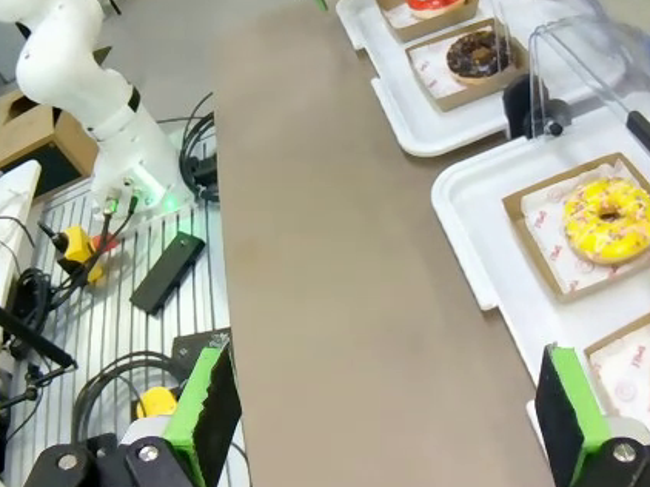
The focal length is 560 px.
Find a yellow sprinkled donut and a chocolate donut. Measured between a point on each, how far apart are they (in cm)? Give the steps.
Yellow sprinkled donut: pixel (610, 216), depth ≈ 50.6 cm
Chocolate donut: pixel (476, 56), depth ≈ 73.0 cm
Gap across the image ≈ 22.7 cm
Depth gap = 73.0 - 50.6 = 22.4 cm
Straight-line distance = √(gap across the image² + depth gap²) = √(22.7² + 22.4²) = 31.9 cm
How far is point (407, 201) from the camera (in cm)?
63.8
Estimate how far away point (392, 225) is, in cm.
62.3
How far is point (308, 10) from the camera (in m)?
1.020
